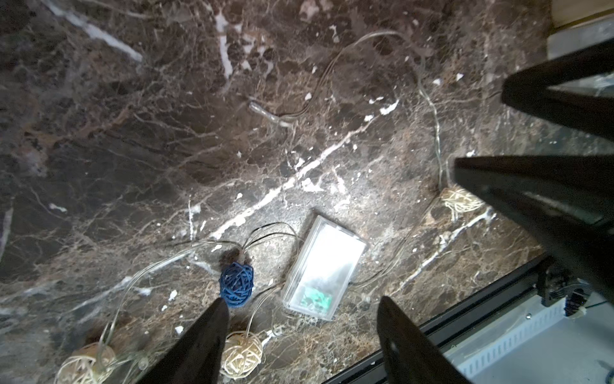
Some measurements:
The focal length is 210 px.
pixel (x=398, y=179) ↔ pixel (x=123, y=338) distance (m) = 0.27
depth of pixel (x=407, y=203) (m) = 0.22
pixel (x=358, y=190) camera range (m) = 0.21
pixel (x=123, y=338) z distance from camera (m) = 0.17
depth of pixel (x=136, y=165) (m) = 0.15
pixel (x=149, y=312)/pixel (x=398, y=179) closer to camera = pixel (x=149, y=312)
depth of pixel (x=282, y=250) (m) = 0.19
